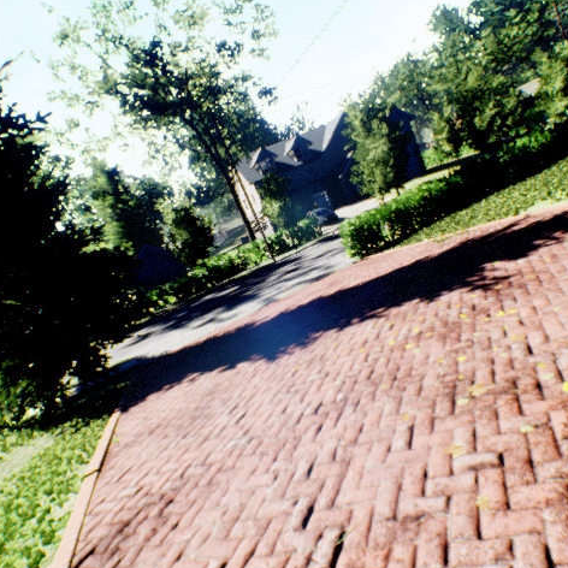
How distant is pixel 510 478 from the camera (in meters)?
2.41

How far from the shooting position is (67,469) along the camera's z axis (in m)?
6.23

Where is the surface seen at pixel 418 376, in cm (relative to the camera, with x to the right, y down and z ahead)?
(141, 95, 405)

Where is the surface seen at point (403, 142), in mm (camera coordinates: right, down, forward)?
(6131, -7254, 19128)

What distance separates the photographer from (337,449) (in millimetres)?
3467

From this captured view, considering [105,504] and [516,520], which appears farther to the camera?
[105,504]

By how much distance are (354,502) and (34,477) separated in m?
6.13

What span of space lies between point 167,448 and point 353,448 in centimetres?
280

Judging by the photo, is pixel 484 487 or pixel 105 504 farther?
pixel 105 504

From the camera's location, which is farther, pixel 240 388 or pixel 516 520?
pixel 240 388

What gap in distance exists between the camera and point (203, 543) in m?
3.09

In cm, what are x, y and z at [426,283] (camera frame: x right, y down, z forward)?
(270, -3, 719)

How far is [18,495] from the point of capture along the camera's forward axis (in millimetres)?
5917

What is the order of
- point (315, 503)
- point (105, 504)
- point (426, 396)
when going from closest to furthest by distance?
point (315, 503) < point (426, 396) < point (105, 504)

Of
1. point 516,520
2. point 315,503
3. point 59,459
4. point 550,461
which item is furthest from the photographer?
point 59,459

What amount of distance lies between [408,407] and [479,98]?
78.9ft

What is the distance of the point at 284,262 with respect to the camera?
26867 mm

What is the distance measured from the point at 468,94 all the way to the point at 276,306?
17.8 metres

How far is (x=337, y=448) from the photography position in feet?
11.4

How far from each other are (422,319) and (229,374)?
12.0 feet

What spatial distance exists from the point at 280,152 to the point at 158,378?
1787 inches

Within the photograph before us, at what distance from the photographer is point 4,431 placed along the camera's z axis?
10111 millimetres

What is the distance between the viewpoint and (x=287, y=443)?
393cm
